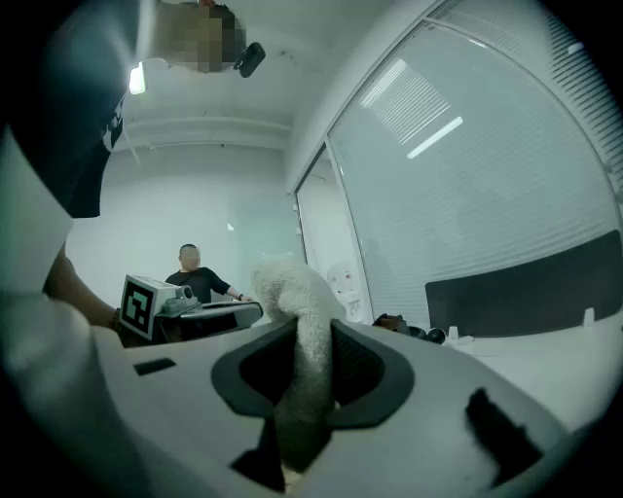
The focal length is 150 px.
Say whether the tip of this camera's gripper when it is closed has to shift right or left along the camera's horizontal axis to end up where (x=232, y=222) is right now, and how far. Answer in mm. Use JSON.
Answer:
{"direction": "left", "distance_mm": 965}

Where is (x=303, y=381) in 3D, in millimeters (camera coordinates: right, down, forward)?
(-8, 90, 79)

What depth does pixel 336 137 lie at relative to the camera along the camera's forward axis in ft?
3.470

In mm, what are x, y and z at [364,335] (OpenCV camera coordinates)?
(28, 49, 74)

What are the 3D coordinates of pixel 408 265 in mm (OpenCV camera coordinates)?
(470, 82, 661)

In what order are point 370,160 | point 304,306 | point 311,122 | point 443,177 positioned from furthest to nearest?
point 311,122, point 370,160, point 443,177, point 304,306

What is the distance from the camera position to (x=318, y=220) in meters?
1.767

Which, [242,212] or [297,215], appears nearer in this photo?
[242,212]

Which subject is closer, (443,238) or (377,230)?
(443,238)

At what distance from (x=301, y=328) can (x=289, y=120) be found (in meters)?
2.752

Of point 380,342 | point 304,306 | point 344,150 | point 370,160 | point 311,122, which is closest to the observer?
point 380,342

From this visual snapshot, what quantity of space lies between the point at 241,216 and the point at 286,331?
6.030 ft

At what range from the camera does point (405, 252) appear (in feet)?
2.204

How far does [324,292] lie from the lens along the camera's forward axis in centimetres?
10.8

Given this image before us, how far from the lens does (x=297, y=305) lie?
3.85 inches

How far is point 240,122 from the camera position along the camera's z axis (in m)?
1.597

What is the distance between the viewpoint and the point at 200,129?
4.861 ft

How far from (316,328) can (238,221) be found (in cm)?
181.3

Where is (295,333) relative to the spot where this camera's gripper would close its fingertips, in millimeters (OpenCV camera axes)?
(-6, 5, -14)

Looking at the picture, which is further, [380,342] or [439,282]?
[439,282]

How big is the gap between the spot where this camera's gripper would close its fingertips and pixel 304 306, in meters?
0.016

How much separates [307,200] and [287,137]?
1.282 metres

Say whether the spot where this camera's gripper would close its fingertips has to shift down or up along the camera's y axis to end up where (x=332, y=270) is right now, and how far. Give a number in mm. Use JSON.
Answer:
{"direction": "down", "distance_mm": 255}

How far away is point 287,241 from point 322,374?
1706 millimetres

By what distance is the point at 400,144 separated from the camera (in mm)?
618

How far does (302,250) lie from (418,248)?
4.368ft

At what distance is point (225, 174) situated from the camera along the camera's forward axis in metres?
1.712
